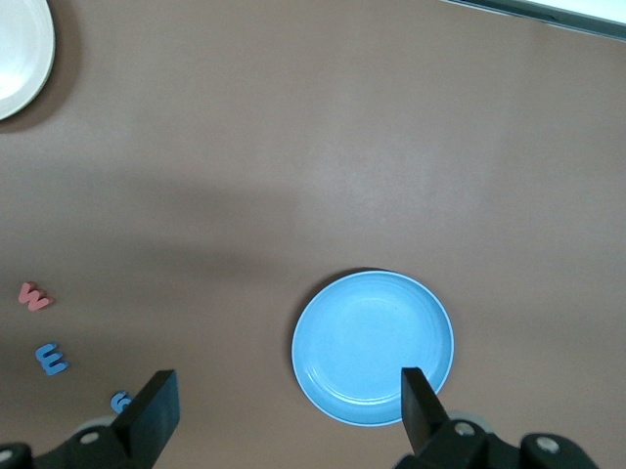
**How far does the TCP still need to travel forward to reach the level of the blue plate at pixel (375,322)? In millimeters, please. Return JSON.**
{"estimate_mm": 300}

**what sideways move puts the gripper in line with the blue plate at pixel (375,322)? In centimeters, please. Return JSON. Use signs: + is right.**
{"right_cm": 8.8}

